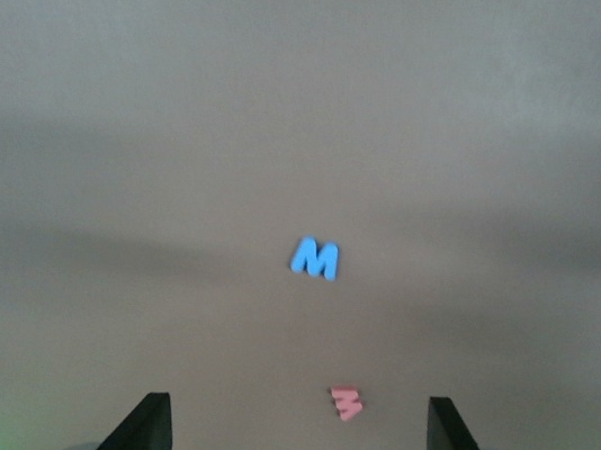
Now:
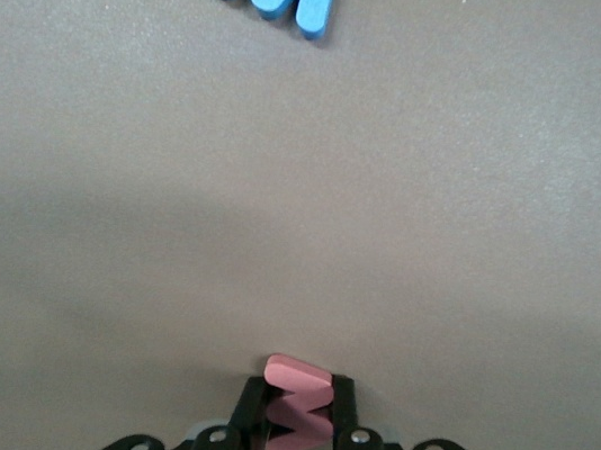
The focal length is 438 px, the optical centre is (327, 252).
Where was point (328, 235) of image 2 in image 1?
[343, 338]
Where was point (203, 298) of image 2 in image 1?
[301, 365]
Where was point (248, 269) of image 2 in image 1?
[316, 353]
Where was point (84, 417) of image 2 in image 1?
[264, 410]
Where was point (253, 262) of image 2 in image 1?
[318, 351]
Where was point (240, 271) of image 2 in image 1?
[313, 354]
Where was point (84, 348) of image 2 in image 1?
[261, 387]
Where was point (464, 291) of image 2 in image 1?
[395, 348]
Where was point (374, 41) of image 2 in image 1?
[351, 274]
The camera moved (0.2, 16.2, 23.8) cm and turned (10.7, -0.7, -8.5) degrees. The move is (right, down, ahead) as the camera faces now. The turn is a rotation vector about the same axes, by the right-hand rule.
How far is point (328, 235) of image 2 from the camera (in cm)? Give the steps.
Match in image 1: (343, 338)
Lens distortion: small
With the camera's turn undone = (343, 338) rotated by (-10.7, 0.7, 8.5) degrees = (329, 429)
Disparity in y = 429 - 235 = 194 px
Pixels from centre = 429 - 252 = 177 px
Depth = (focal length · move down - pixels from centre · move ahead) / disparity = (438 · 16.2 - 177 · 23.8) / 194 = (7095.6 - 4212.6) / 194 = 2883 / 194 = 14.9 cm
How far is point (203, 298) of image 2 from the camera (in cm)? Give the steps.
Match in image 1: (301, 365)
Lens distortion: small
With the camera's turn undone = (301, 365) rotated by (-10.7, 0.7, 8.5) degrees = (281, 452)
Disparity in y = 452 - 298 = 154 px
Pixels from centre = 452 - 252 = 200 px
Depth = (focal length · move down - pixels from centre · move ahead) / disparity = (438 · 16.2 - 200 · 23.8) / 154 = (7095.6 - 4760) / 154 = 2335.6 / 154 = 15.2 cm
